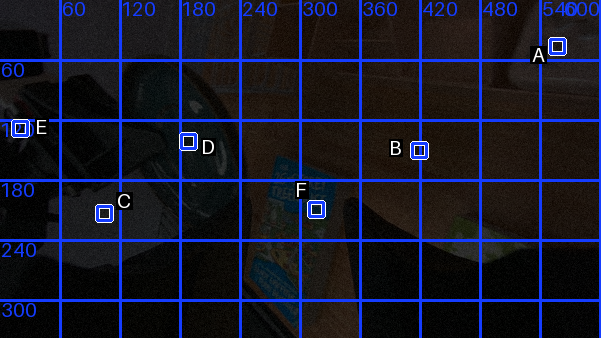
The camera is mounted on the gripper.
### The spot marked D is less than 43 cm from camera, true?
yes

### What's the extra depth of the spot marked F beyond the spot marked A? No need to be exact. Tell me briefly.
Something like 19 cm.

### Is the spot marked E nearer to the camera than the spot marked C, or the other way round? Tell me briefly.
the spot marked E

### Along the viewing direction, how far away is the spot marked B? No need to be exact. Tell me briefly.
Maybe 31 cm.

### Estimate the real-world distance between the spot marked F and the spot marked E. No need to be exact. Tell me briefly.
Roughly 30 cm.

